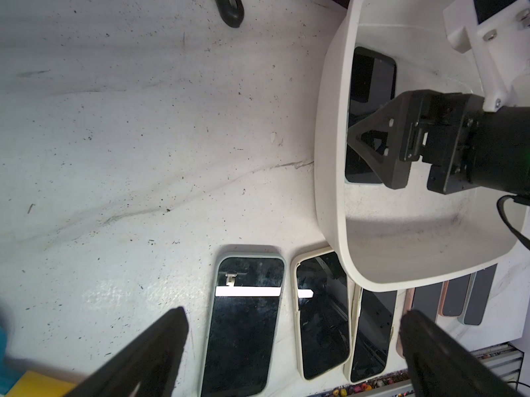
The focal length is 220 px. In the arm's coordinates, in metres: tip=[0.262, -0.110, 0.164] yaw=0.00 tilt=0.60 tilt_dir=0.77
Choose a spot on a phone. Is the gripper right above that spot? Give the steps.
Phone: pixel (247, 286)
Going straight down, the gripper lands at: (233, 239)
Error right in the image ≈ 0.012 m
Error up in the image ≈ -0.045 m
Image right, in the arm's axes = (cos(yaw), sin(yaw)) = (cos(0.00), sin(0.00)) = (1.000, 0.000)
Image up, in the arm's axes = (-sin(yaw), cos(yaw)) = (0.000, 1.000)
Move = error right × image right + error up × image up = 0.012 × (1.000, 0.000) + (-0.045) × (0.000, 1.000) = (0.012, -0.045) m
New position = tip + move = (0.262, -0.110) + (0.012, -0.045) = (0.274, -0.155) m
Distance to move = √(0.012² + (-0.045)²) = 0.047 m
Lined up (within 0.02 m)? 0.047 ≥ 0.02, so no
